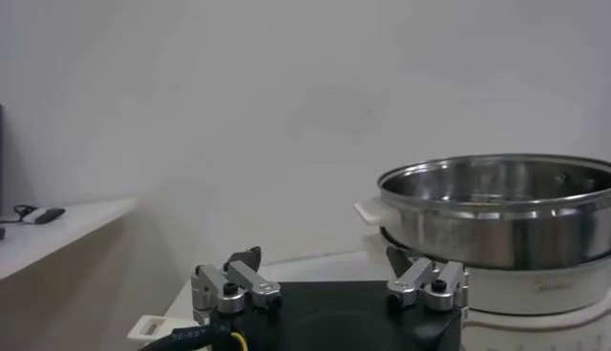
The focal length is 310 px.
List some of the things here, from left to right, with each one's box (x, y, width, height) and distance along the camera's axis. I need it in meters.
stainless steel steamer pot: [355, 154, 256, 116], 0.310 m
white electric cooker base: [469, 258, 142, 58], 0.329 m

